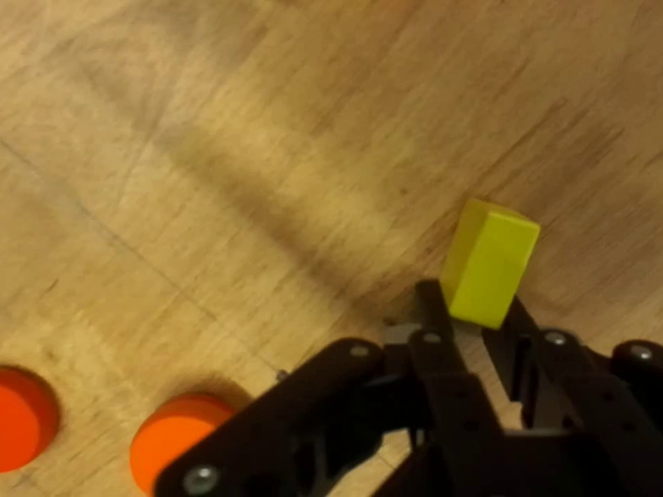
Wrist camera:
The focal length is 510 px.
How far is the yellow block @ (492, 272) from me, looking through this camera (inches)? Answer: It's about 5.7 in away.
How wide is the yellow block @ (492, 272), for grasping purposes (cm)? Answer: roughly 2.4 cm
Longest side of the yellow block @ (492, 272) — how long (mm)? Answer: Somewhere around 36 mm.
